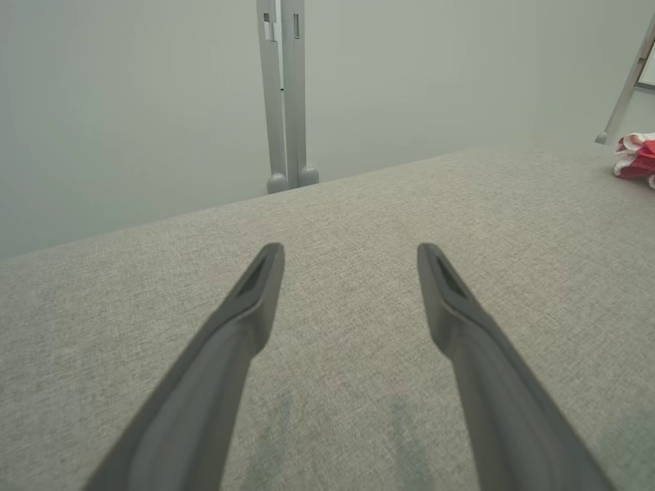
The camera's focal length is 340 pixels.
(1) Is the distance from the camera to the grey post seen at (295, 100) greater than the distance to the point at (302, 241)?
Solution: Yes
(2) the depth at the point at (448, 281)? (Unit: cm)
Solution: 9.2
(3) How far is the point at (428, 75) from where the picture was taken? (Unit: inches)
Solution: 27.3
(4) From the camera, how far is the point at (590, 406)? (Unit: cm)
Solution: 14.0
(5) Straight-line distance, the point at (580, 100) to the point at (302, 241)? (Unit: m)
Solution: 1.046
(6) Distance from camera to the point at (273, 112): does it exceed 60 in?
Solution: No
